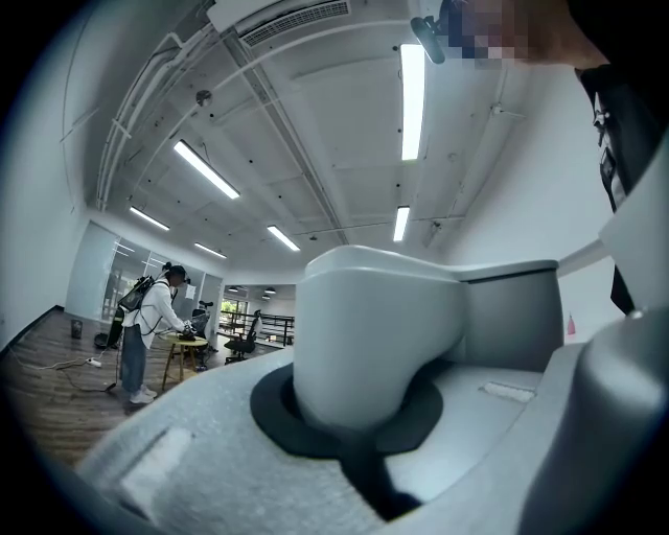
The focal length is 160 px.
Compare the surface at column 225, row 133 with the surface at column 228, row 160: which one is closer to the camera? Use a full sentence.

The surface at column 225, row 133 and the surface at column 228, row 160 differ in depth, and the closer of them is the surface at column 225, row 133.

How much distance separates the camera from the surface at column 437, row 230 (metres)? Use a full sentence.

The camera sees the surface at column 437, row 230 at a depth of 3.26 meters.

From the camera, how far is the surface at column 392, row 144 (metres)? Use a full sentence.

The distance from the camera to the surface at column 392, row 144 is 1.82 meters.

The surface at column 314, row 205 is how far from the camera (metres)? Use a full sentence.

From the look of it, the surface at column 314, row 205 is 3.39 meters from the camera.

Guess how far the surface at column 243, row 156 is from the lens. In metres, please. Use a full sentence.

The range from the camera to the surface at column 243, row 156 is 2.14 meters.

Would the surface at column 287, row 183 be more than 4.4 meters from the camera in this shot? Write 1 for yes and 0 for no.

0

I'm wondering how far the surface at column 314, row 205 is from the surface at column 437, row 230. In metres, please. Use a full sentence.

Going straight from the surface at column 437, row 230 to the surface at column 314, row 205 covers 2.89 meters.

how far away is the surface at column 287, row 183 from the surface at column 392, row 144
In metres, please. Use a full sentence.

The real-world distance between the surface at column 392, row 144 and the surface at column 287, row 183 is approximately 1.96 meters.

